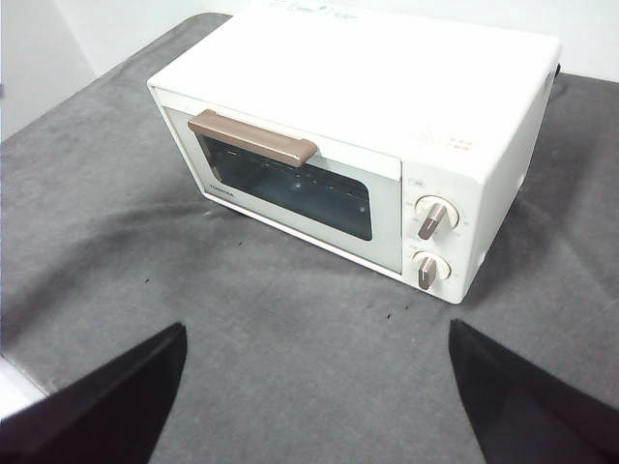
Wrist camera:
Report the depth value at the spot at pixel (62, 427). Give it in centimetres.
7 centimetres
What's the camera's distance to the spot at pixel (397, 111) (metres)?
0.37 metres
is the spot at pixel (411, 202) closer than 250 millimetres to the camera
no
